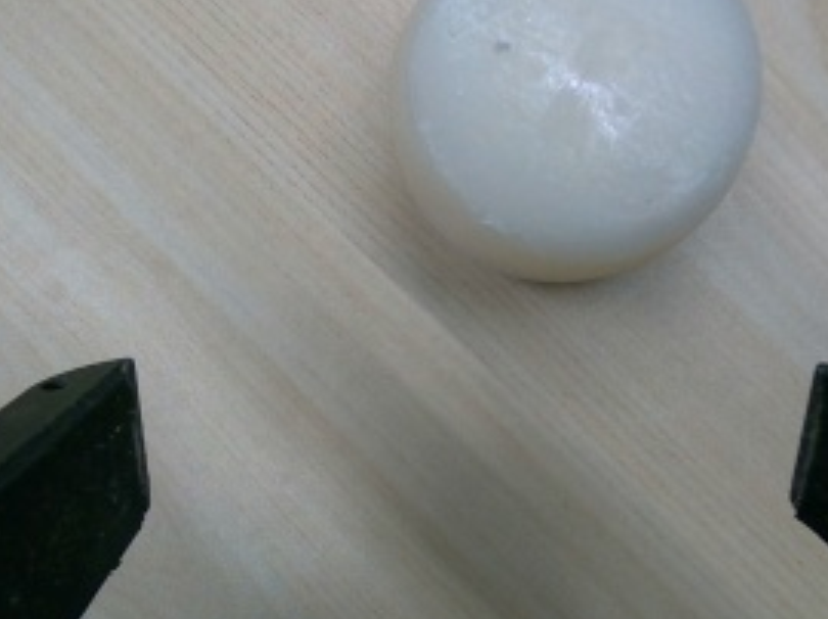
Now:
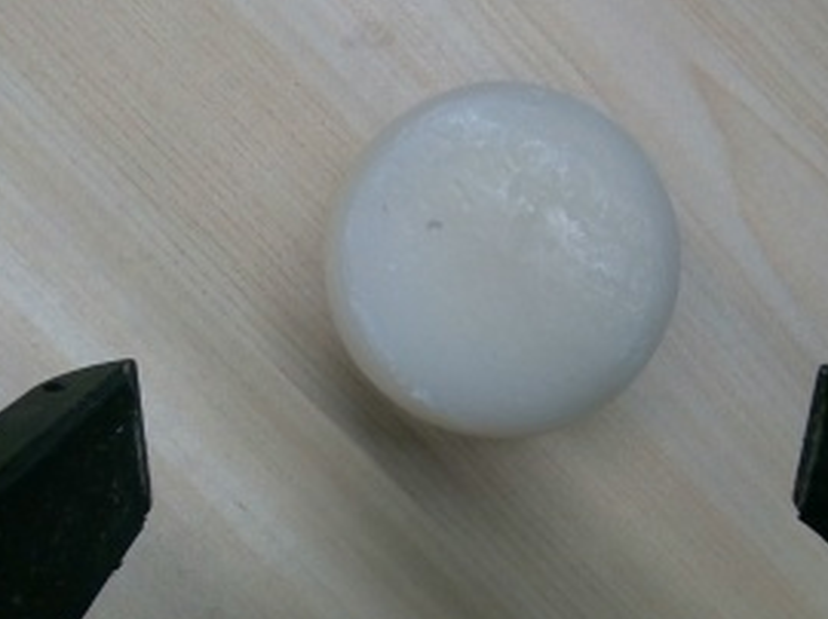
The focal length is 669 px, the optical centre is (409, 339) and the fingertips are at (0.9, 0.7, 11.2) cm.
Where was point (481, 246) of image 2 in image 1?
[550, 70]
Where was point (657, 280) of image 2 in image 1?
[734, 105]
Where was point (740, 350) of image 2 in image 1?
[825, 208]
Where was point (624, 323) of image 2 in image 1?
[701, 144]
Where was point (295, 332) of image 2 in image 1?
[361, 199]
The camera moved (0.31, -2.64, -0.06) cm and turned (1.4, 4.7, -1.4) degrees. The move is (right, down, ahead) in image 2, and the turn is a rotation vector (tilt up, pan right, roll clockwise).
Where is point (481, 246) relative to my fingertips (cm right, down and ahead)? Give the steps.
Match in image 1: (550, 70)
Lens distortion: small
Without the rotation = (550, 70) rotated by (-1.4, -4.7, 1.4) degrees = (499, 95)
Parallax in y = 95 − 246 = -151 px
Pixels from centre = 95 − 339 = -244 px
Depth = (focal length × move down − pixels from centre × move ahead) / parallax = (669 × (-2.64) − (-244) × (-0.06)) / (-151) = (-1766.16 − 14.64) / (-151) = -1780.8 / (-151) = 11.8 cm
Right of the camera = (x − centre x) × depth / focal length = (481 − 409) × 11.8 / 669 = 1.3 cm
Down from the camera = (y − centre y) × depth / focal length = (246 − 339) × 11.8 / 669 = -1.6 cm
Offset = (right, down, depth) − fingertips = (1.3, -1.6, 11.8) − (0.9, 0.7, 11.2) = (0.4, -2.3, 0.6) cm
Between the fingers? no
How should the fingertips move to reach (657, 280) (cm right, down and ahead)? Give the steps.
Match in image 1: (734, 105)
Lens distortion: small
Without the rotation = (734, 105) rotated by (-1.4, -4.7, 1.4) degrees = (672, 138)
Parallax in y = 138 − 280 = -142 px
Pixels from centre = 138 − 339 = -201 px
Depth = (focal length × move down − pixels from centre × move ahead) / parallax = (669 × (-2.64) − (-201) × (-0.06)) / (-142) = (-1766.16 − 12.06) / (-142) = -1778.22 / (-142) = 12.5 cm
Right of the camera = (x − centre x) × depth / focal length = (657 − 409) × 12.5 / 669 = 4.6 cm
Down from the camera = (y − centre y) × depth / focal length = (280 − 339) × 12.5 / 669 = -1.1 cm
Offset = (right, down, depth) − fingertips = (4.6, -1.1, 12.5) − (0.9, 0.7, 11.2) = (3.7, -1.8, 1.3) cm
Between the fingers? no
